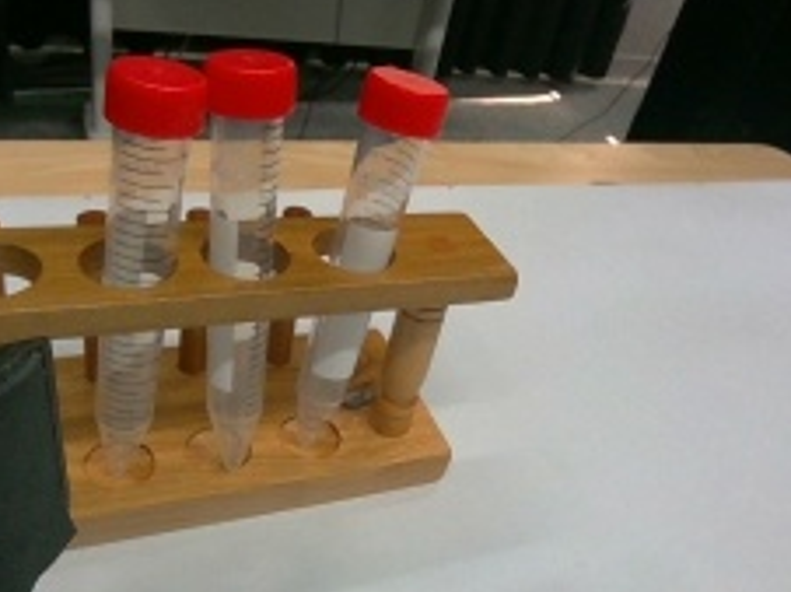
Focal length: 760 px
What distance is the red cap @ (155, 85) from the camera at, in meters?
About 0.153 meters.

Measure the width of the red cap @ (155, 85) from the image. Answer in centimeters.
Probably around 2.0 centimeters.

